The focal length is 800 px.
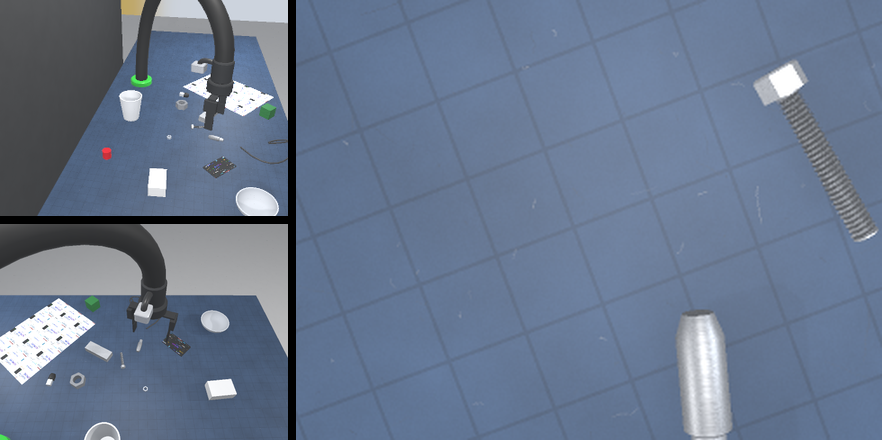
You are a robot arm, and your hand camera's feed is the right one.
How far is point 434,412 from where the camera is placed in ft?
0.802

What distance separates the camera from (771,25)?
0.773ft

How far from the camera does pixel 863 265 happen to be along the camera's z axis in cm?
24.1

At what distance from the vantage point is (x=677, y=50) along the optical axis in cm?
23.6

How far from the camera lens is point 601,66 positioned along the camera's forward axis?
0.776ft

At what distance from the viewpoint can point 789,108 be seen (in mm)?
229

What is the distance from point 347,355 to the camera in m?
0.243

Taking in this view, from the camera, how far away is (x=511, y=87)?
237 mm
